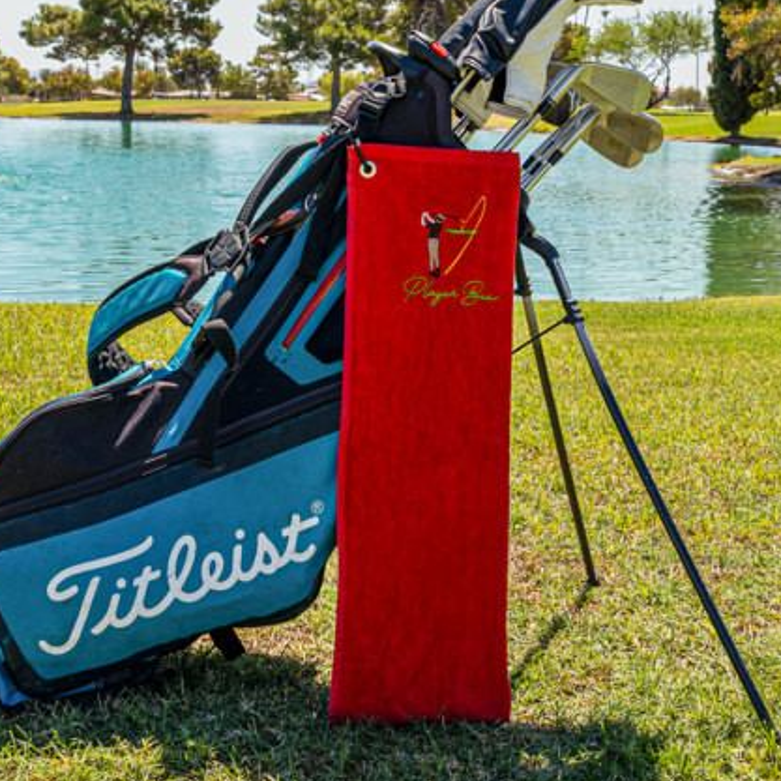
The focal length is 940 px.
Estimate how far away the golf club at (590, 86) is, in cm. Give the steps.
Edge pixels: (517, 123), (662, 141)
True size ≈ 32.9 cm
Apparent size = √((662 − 517)² + (141 − 123)²) = 146 px
Depth = focal length × true size / apparent size = 940 × 32.9 / 146 = 211.8 cm
